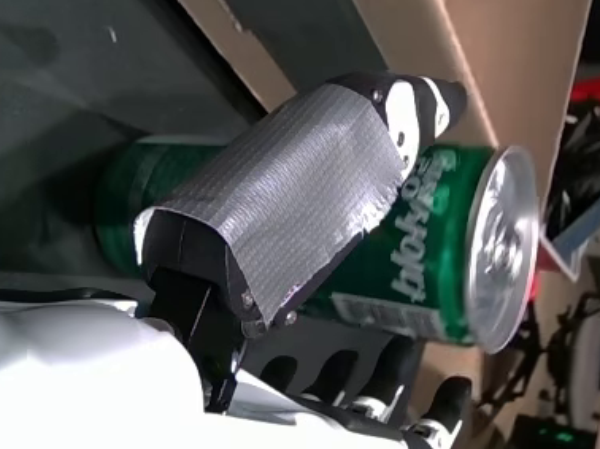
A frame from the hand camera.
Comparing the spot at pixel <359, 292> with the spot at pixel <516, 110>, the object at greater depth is the spot at pixel <516, 110>.
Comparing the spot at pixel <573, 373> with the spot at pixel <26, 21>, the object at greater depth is the spot at pixel <573, 373>.
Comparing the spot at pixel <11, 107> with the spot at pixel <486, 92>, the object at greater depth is the spot at pixel <486, 92>.
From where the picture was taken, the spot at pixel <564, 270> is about one thousand three hundred twenty-six millimetres away.
